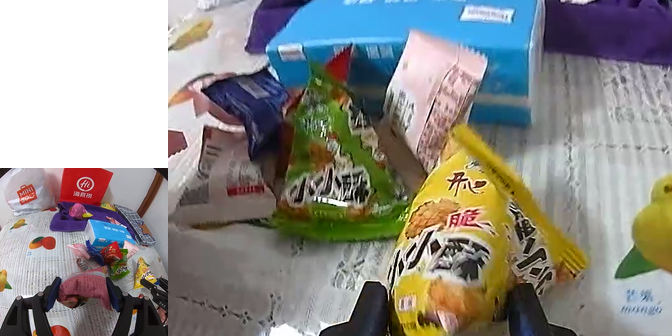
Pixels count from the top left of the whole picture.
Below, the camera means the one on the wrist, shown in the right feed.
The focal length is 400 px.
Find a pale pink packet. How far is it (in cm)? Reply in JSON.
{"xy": [434, 95], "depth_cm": 16.9}
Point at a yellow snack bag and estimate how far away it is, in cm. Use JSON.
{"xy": [473, 251], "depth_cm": 10.5}
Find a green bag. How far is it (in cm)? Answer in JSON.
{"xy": [331, 166], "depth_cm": 17.0}
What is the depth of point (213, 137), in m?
0.206
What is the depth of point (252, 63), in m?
0.317
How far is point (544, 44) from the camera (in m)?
0.258
